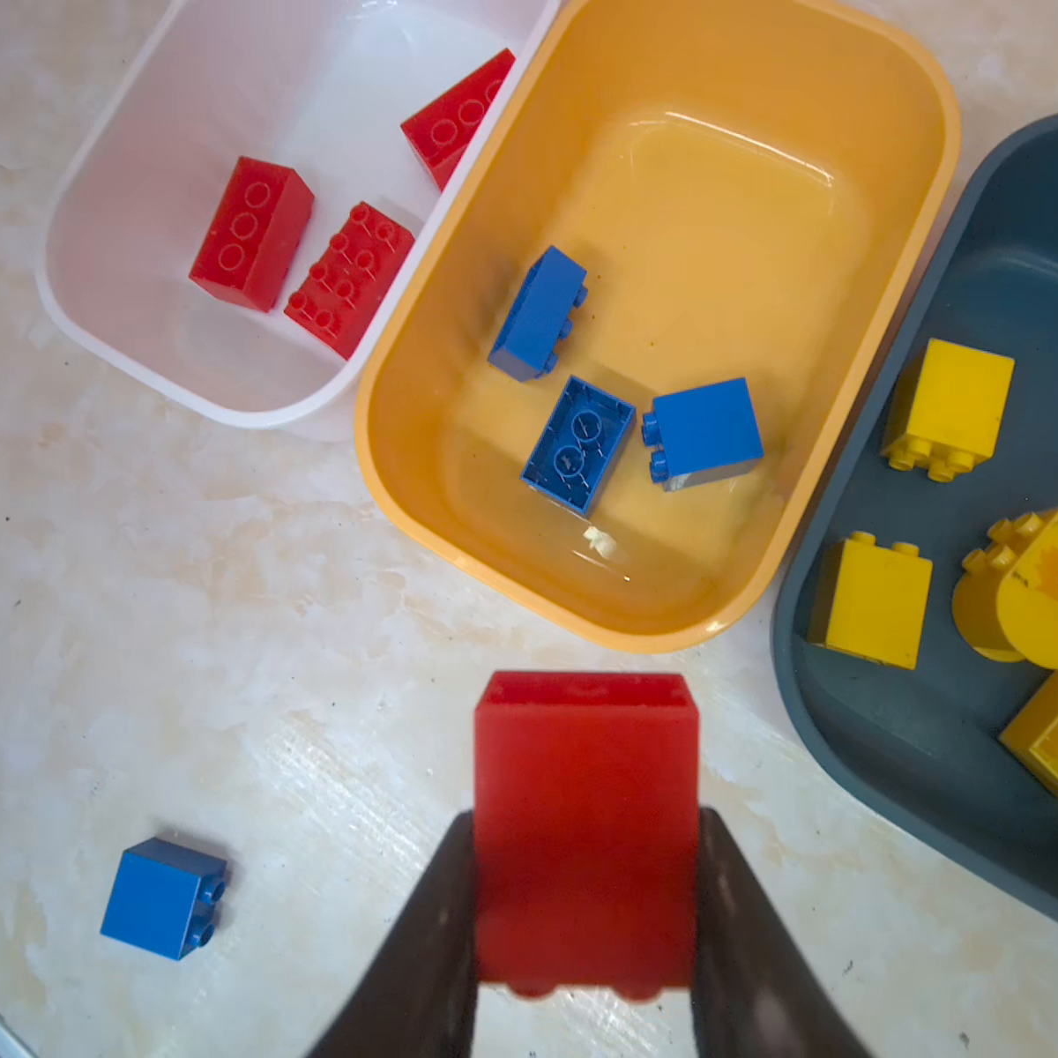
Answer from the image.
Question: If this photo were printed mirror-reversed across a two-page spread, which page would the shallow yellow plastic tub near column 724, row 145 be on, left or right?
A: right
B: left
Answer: B

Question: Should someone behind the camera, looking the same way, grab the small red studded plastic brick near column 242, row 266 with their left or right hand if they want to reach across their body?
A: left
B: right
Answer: B

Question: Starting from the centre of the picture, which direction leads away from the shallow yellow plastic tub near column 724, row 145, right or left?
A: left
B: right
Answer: A

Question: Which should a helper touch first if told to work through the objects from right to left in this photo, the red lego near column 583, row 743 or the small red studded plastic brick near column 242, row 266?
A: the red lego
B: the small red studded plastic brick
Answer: A

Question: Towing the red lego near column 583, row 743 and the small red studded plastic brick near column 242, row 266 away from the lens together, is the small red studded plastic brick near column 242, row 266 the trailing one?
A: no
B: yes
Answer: A

